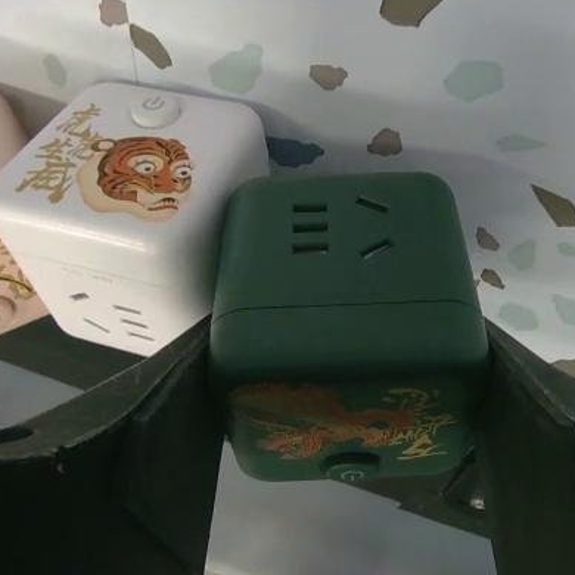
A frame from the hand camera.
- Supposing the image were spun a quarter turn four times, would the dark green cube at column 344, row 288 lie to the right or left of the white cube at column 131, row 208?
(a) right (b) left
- (a)
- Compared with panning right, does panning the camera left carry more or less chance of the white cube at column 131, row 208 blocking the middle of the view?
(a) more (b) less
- (a)
